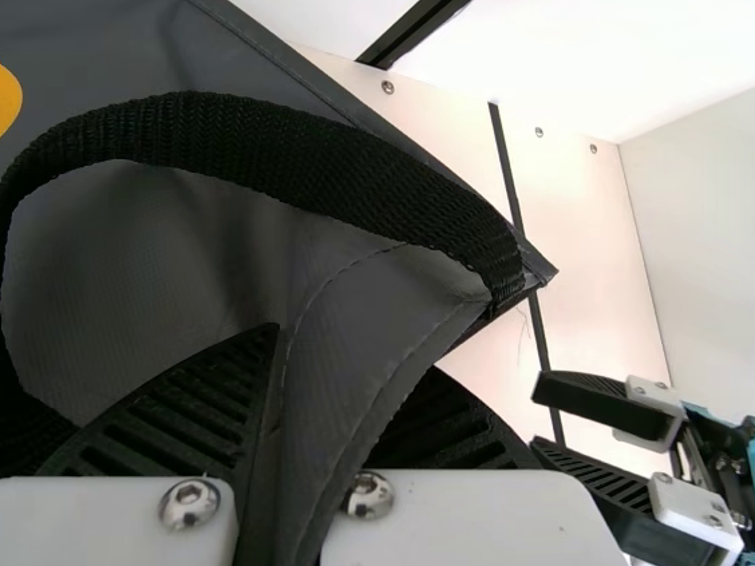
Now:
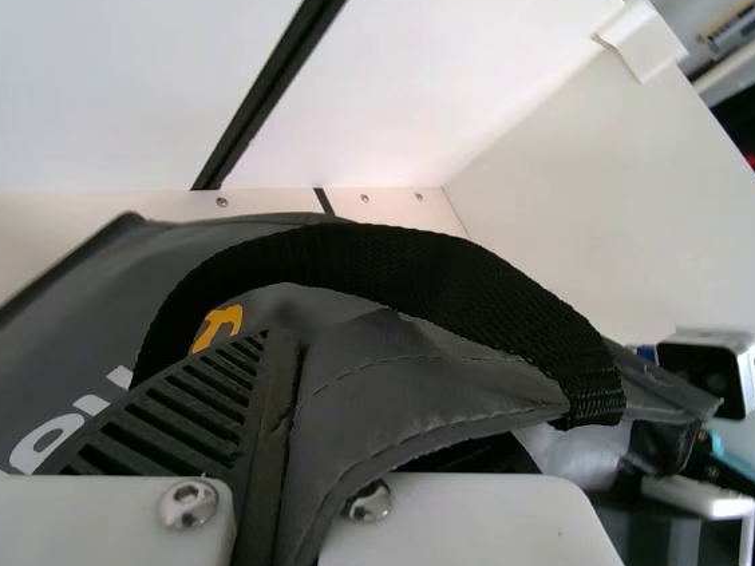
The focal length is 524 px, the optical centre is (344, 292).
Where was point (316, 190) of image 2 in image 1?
[490, 106]
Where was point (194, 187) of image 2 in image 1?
[360, 59]
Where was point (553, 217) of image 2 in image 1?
out of view
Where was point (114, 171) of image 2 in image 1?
[279, 5]
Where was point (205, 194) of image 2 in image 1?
[370, 71]
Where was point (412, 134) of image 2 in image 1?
[637, 64]
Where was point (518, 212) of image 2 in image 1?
[716, 199]
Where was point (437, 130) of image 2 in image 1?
[667, 67]
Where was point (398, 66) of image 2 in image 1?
out of view
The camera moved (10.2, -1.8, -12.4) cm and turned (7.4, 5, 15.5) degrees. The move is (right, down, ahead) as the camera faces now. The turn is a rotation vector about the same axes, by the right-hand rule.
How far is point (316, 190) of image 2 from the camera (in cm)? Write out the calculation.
Match in image 1: (490, 106)
Lens distortion: small
Corrected for the turn = (490, 106) rotated by (-7.4, -5, -15.5) degrees = (395, 157)
Disparity in x = 395 - 316 = 79 px
Pixels from centre = 395 - 344 = 51 px
Depth = (focal length * move right - pixels from centre * move ahead) / disparity = (524 * 10.2 - 51 * (-12.4)) / 79 = (5344.8 - (-632.4)) / 79 = 5977.2 / 79 = 75.7 cm
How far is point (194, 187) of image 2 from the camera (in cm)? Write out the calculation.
Match in image 1: (360, 59)
Lens distortion: small
Corrected for the turn = (360, 59) rotated by (-7.4, -5, -15.5) degrees = (264, 144)
Disparity in x = 264 - 194 = 70 px
Pixels from centre = 264 - 344 = -80 px
Depth = (focal length * move right - pixels from centre * move ahead) / disparity = (524 * 10.2 - (-80) * (-12.4)) / 70 = (5344.8 - 992) / 70 = 4352.8 / 70 = 62.2 cm
